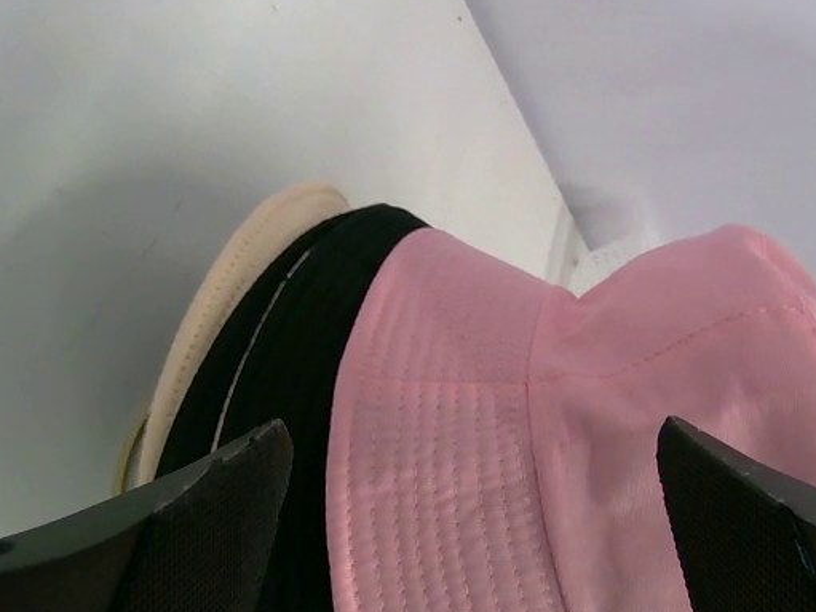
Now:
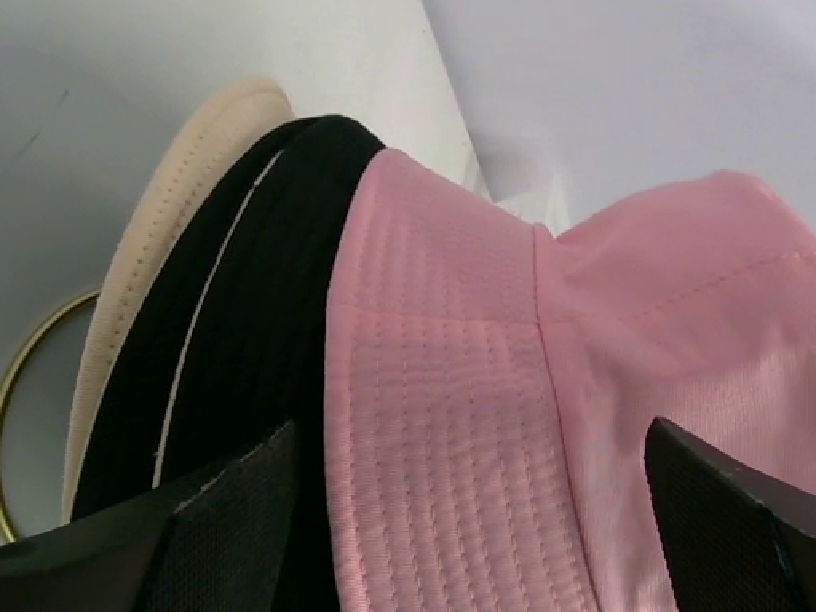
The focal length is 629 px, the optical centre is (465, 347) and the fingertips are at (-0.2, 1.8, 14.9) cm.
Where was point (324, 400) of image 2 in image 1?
[327, 455]
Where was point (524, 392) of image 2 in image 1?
[505, 446]
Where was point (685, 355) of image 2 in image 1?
[653, 410]
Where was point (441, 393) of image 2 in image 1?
[428, 449]
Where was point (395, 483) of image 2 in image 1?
[386, 527]
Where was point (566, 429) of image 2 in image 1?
[541, 479]
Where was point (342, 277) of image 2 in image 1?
[353, 350]
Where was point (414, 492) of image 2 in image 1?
[402, 536]
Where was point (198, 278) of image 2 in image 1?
[233, 363]
